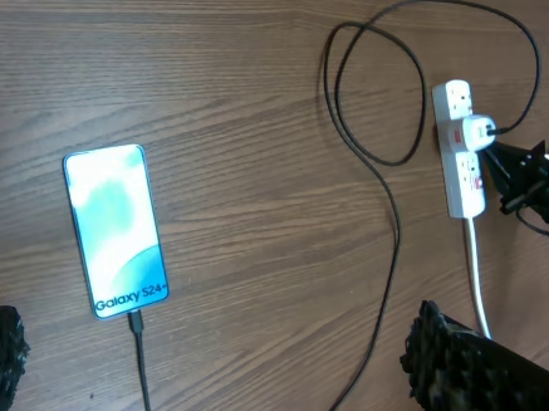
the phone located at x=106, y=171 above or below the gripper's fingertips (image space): above
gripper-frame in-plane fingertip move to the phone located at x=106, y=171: 0.112 metres left and 0.087 metres down
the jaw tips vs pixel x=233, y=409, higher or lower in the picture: higher
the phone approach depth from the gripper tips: 0.283 metres
